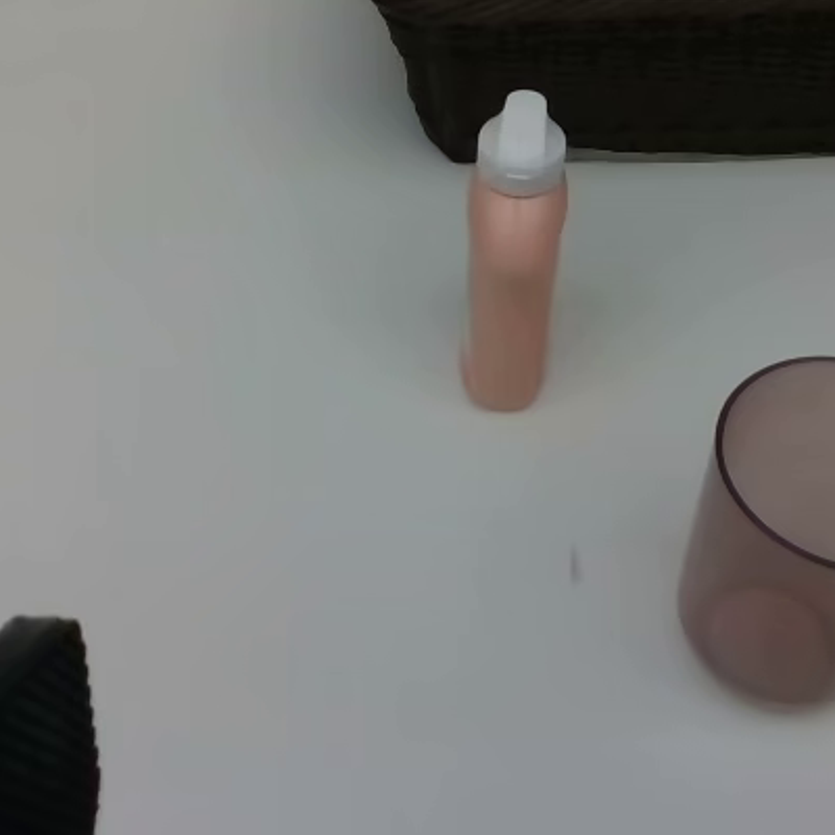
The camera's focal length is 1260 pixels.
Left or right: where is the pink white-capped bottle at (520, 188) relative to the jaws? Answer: right
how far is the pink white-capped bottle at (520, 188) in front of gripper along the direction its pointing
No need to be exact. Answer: 0.28 m
